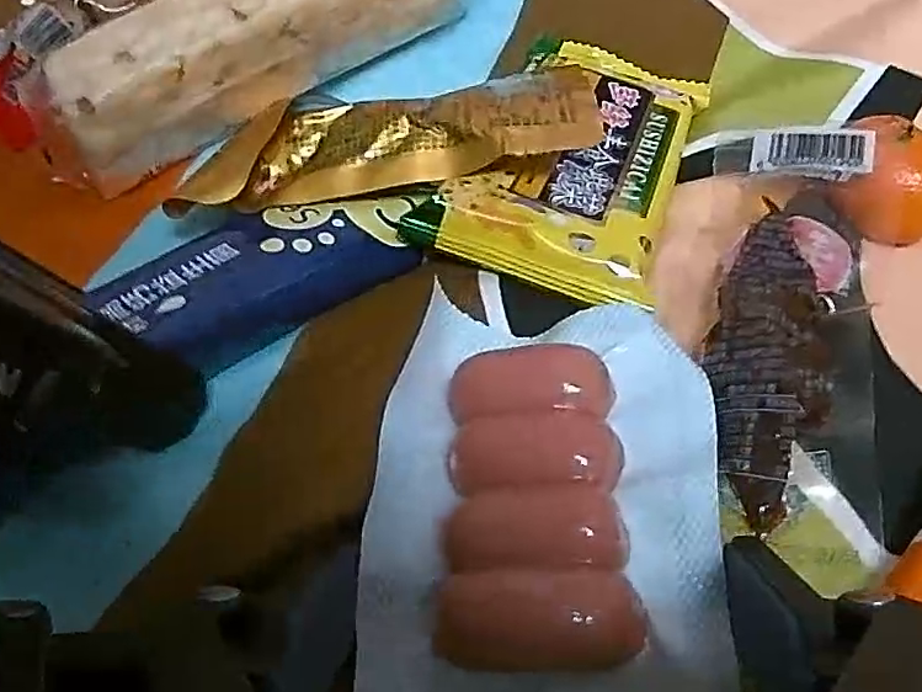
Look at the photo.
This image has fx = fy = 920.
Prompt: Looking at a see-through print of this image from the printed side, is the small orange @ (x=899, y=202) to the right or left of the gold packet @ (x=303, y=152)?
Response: right

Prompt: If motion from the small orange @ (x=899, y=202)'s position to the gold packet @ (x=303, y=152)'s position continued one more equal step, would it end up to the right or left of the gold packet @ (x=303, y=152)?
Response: left

